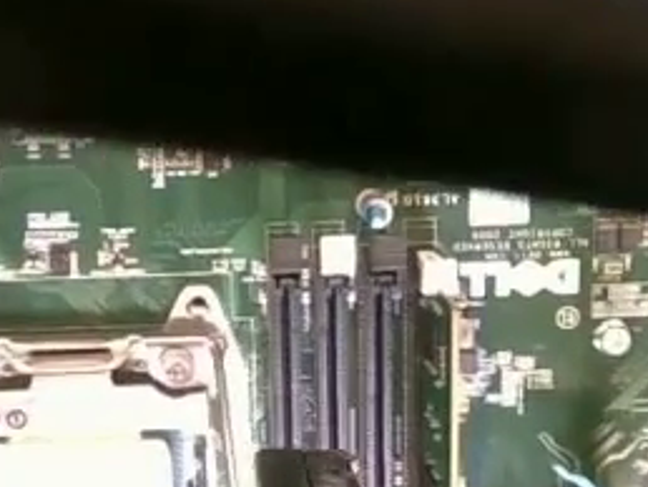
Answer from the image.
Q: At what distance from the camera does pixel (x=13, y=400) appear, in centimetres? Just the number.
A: 21
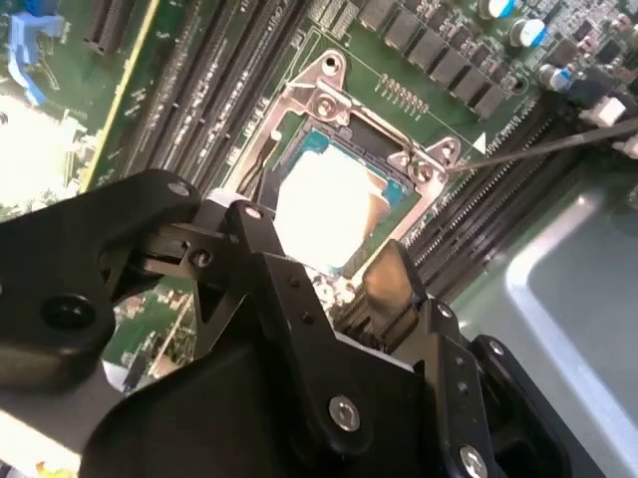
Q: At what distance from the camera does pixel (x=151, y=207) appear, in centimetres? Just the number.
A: 9
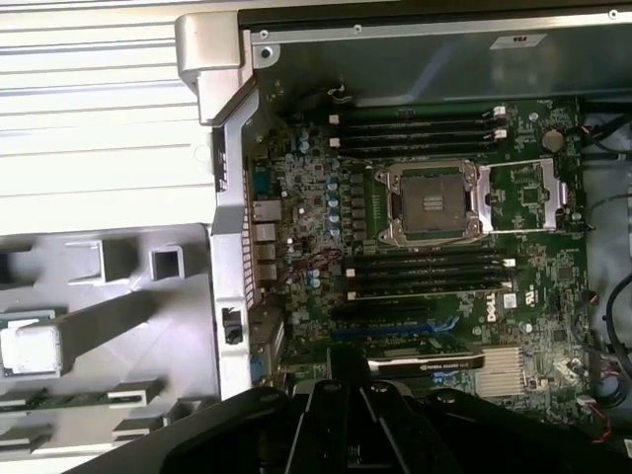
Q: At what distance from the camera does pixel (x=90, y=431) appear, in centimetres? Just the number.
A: 38
